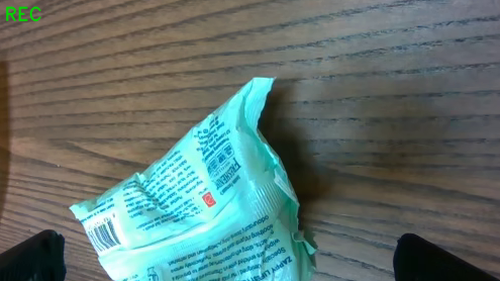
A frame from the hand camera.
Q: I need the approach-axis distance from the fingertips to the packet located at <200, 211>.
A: ~0.025 meters
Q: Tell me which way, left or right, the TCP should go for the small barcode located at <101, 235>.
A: Left
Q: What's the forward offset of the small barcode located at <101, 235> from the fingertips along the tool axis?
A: ~0.036 meters
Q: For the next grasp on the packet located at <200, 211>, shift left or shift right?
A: Left
